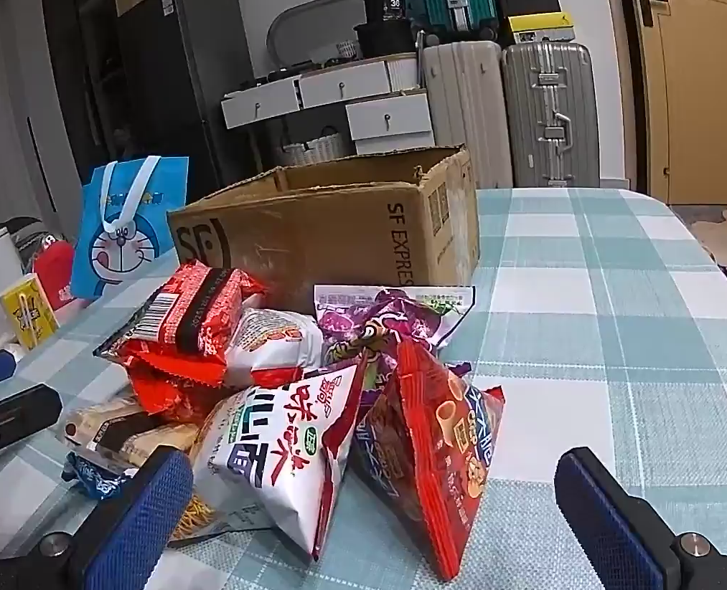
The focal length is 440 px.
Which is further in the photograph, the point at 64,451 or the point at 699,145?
the point at 699,145

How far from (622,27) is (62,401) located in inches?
114.72

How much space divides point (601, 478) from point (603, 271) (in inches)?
12.46

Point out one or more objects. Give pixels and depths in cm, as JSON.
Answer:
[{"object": "red bag", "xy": [440, 462], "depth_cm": 15.4}, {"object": "box", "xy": [337, 220], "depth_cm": 25.7}, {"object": "white noodle-snack bag", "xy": [283, 449], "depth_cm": 15.8}]

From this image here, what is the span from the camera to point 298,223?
26.9 cm

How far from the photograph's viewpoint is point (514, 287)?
353 mm

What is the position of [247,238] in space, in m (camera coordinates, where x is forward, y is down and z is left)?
(0.290, -0.039, 0.078)

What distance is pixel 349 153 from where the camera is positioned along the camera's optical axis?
226.0cm

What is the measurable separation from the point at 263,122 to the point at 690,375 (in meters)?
2.451

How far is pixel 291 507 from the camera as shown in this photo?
0.142m

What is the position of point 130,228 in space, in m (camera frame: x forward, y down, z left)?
(0.708, -0.126, 0.417)

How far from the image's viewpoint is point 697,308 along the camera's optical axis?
27.1cm

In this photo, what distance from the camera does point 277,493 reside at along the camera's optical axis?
14.4 cm

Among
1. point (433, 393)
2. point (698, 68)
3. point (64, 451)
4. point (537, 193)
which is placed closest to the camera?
point (433, 393)

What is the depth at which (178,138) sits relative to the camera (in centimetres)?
231.5

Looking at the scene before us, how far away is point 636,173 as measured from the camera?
88.96 inches

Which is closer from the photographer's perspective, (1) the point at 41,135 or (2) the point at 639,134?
(2) the point at 639,134

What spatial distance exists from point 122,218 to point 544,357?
2.379 feet
